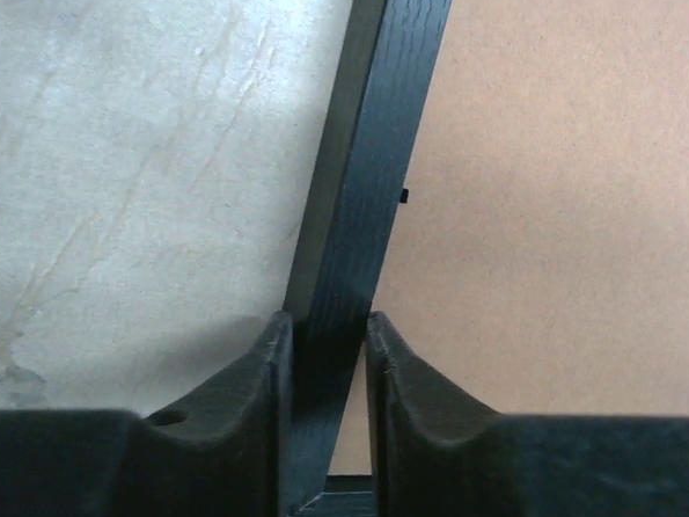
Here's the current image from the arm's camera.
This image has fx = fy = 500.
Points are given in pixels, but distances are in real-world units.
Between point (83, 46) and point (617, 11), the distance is 16 centimeters.
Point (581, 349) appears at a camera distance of 19 centimeters.
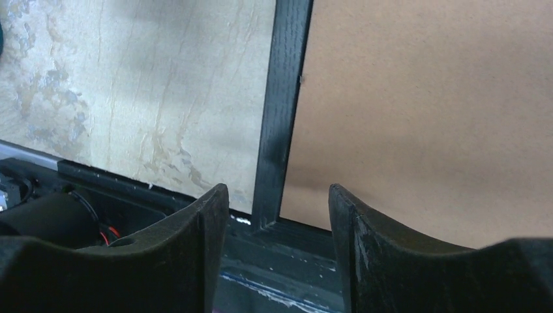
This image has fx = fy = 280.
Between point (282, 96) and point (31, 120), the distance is 26 centimeters.
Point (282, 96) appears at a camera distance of 17 centimeters.
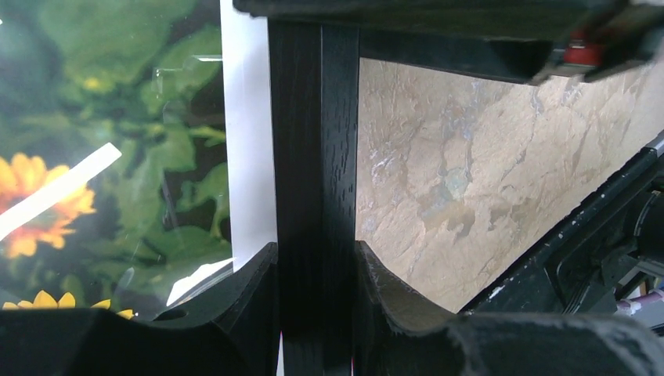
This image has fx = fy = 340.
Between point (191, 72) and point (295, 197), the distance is 7 centimeters.
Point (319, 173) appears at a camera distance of 10 centimeters.
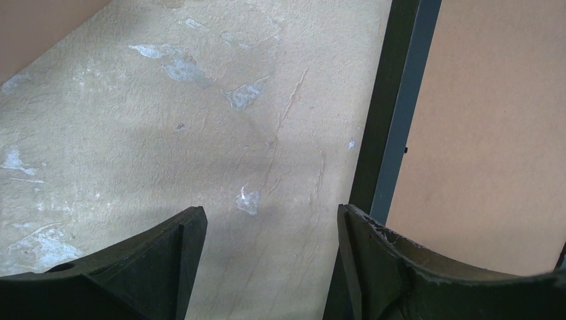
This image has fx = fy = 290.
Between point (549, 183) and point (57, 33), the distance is 43 centimeters.
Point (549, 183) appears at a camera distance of 30 centimeters.
